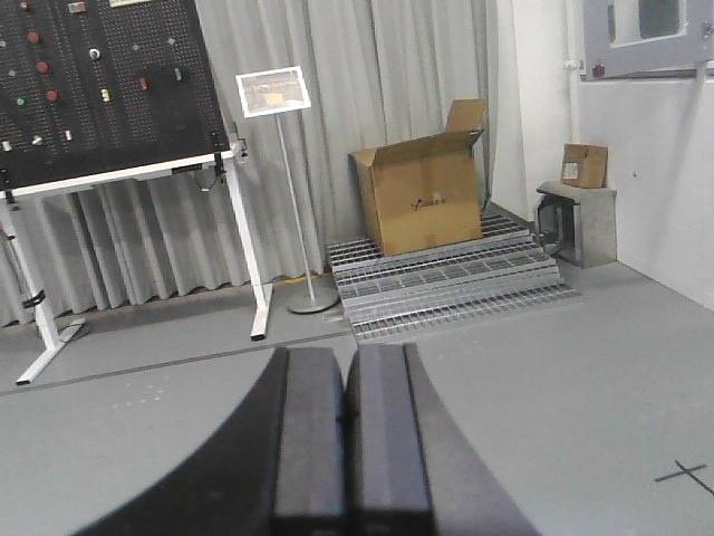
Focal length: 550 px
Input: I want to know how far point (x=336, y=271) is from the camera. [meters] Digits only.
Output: 2.62
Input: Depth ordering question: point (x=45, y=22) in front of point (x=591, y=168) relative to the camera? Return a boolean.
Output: True
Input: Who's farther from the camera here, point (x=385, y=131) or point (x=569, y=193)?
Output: point (x=385, y=131)
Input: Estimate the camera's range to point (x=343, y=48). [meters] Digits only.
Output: 2.95
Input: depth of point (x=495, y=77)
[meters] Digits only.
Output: 3.02
